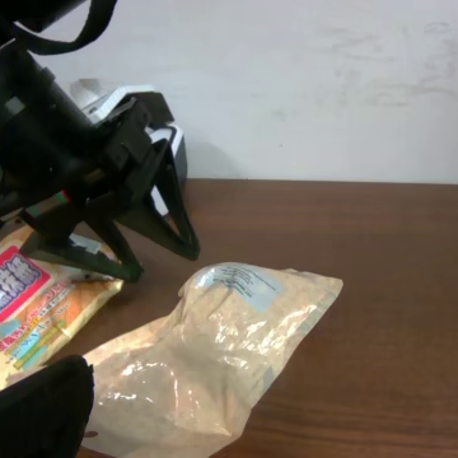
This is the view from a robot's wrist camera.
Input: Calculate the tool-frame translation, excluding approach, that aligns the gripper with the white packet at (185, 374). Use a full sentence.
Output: The alignment correction needed for the white packet at (185, 374) in the end effector's frame is 7.2cm left and 14.1cm down.
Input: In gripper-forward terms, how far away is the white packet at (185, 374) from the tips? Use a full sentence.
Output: The along-axis distance from the fingertips to the white packet at (185, 374) works out to 14.6cm.
